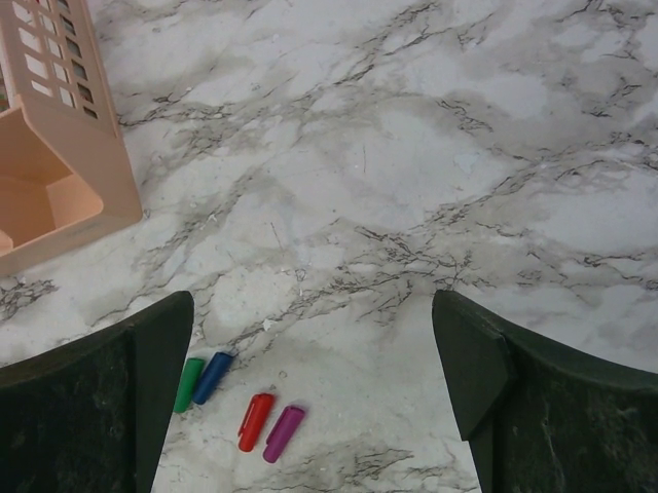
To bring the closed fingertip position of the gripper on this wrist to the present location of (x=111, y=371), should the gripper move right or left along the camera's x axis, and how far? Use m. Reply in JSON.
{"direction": "left", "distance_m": 0.043}

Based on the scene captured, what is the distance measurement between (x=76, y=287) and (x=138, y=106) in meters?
0.157

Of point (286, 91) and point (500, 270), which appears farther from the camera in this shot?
point (286, 91)

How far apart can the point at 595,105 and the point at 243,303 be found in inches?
10.65

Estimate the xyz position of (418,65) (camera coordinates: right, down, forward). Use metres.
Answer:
(0.061, -0.128, 0.281)

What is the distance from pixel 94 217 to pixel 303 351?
17.6cm

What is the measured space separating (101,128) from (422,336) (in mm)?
283

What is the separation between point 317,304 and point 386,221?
75mm

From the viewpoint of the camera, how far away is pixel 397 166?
0.279 m

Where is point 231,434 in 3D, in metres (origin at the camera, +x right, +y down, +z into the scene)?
(-0.072, 0.135, 0.292)

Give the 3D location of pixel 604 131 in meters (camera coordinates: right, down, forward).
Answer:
(0.172, -0.073, 0.252)

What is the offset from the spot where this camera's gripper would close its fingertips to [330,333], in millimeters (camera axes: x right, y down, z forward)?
(7, 41, 132)

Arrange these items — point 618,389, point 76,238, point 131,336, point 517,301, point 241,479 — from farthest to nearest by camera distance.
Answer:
1. point 76,238
2. point 241,479
3. point 517,301
4. point 131,336
5. point 618,389

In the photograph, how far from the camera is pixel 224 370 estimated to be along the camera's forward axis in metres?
0.291

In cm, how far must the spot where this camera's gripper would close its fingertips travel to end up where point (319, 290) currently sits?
13.6

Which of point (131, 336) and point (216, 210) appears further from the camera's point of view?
point (216, 210)

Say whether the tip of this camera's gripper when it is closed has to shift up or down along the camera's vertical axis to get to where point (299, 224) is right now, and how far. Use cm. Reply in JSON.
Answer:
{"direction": "up", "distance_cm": 3.6}

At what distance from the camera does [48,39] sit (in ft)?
0.954

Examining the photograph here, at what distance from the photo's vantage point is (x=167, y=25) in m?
0.329

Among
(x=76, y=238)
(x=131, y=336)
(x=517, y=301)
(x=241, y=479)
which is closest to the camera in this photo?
(x=131, y=336)

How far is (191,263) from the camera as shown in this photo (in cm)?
30.8

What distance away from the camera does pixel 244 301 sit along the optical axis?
0.297 meters

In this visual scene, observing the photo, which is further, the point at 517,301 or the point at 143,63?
the point at 143,63

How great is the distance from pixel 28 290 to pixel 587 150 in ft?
1.442

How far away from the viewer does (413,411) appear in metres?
0.266

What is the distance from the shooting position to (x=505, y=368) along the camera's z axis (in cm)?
8.9

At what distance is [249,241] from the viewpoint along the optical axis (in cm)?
29.9
